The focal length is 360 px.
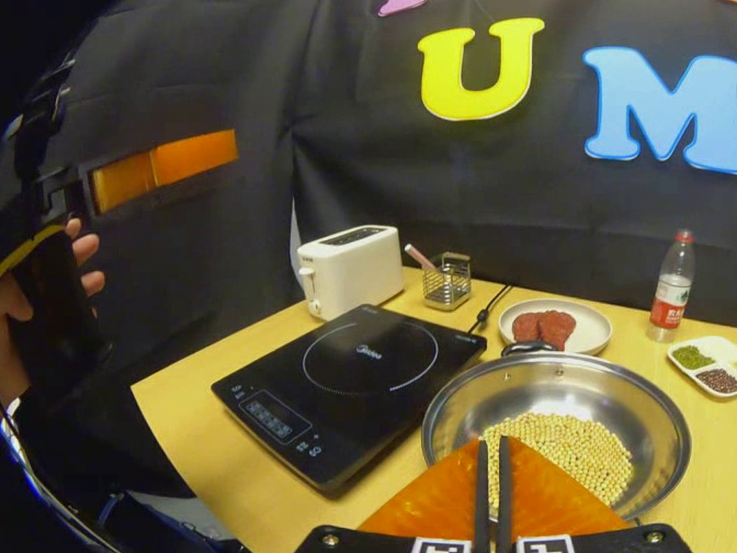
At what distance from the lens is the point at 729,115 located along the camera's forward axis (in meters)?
0.32

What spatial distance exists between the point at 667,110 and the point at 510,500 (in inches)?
29.61

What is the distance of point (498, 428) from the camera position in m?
0.35

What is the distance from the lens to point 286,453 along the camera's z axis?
1.031 feet

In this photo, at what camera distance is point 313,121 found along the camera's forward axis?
102.9 centimetres

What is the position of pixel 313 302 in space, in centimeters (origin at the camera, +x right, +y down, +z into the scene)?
(-11.2, 5.5, 69.4)

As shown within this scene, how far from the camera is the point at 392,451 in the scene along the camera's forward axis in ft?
1.16

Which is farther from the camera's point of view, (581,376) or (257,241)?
(257,241)

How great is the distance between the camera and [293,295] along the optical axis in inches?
49.65

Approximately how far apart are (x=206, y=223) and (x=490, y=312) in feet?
3.36

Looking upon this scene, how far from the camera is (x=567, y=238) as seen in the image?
2.141ft

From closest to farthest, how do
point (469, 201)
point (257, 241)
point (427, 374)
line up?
point (427, 374)
point (469, 201)
point (257, 241)

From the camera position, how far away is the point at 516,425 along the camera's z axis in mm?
352

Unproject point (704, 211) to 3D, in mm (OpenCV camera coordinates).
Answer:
(606, -161, 424)

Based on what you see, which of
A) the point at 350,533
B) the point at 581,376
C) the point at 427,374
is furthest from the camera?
the point at 427,374

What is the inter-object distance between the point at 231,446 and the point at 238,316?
0.96 metres

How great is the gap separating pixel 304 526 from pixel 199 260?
3.634 feet

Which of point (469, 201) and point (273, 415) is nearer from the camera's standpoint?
point (273, 415)

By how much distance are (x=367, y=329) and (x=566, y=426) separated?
338 mm

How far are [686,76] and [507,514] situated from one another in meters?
0.81

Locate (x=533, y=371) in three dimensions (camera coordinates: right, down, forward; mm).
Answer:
(196, 133, 380)

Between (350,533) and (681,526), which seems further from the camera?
(681,526)

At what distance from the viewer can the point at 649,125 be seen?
1.498 ft
